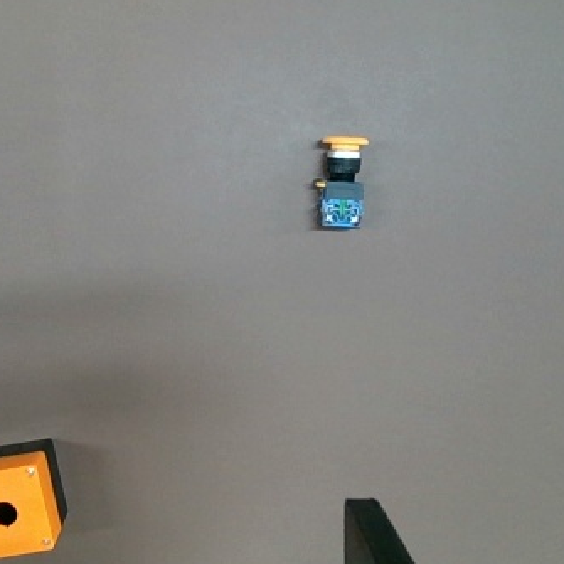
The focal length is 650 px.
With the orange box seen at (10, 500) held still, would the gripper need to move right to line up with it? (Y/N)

N

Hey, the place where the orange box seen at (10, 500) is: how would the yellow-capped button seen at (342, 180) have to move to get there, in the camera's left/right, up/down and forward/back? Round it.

left by 28 centimetres / down by 27 centimetres / back by 0 centimetres

